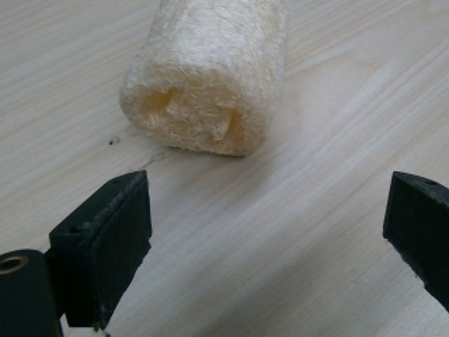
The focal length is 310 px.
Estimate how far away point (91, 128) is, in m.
0.168
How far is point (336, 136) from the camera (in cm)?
15.9
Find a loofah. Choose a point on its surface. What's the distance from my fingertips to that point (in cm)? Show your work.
Where the fingertips would meet: pixel (267, 188), depth ≈ 11.4 cm
Loofah: pixel (211, 69), depth ≈ 9.9 cm
Ahead = object depth - fingertip depth = 9.9 - 11.4 = -1.5 cm
Right of the fingertips ≈ -1.9 cm
Down from the fingertips ≈ -4.0 cm
Straight-line distance = sqrt(ahead^2 + right^2 + down^2) = sqrt((-1.5)^2 + (-1.9)^2 + (-4.0)^2) = 4.7 cm
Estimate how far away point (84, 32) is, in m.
0.205
